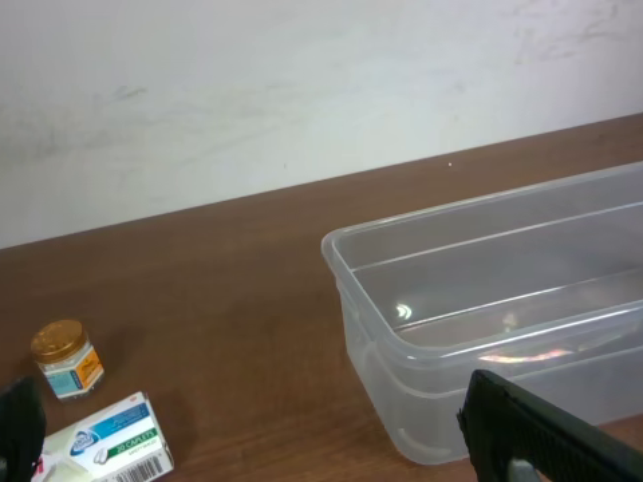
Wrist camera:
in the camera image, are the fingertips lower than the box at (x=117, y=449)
no
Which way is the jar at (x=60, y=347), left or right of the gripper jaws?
left
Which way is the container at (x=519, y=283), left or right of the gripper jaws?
right
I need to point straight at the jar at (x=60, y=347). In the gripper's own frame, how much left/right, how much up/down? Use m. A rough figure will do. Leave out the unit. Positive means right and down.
-0.14, 0.13
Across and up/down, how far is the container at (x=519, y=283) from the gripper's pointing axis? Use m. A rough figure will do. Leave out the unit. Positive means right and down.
0.21, 0.11
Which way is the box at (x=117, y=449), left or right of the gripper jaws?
left
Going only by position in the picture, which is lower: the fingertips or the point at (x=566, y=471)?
the point at (x=566, y=471)
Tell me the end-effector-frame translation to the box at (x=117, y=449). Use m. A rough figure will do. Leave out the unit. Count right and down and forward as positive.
-0.08, 0.15, 0.10
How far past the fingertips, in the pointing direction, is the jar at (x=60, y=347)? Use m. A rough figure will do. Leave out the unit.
0.18
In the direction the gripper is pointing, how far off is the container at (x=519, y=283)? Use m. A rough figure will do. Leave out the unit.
0.23
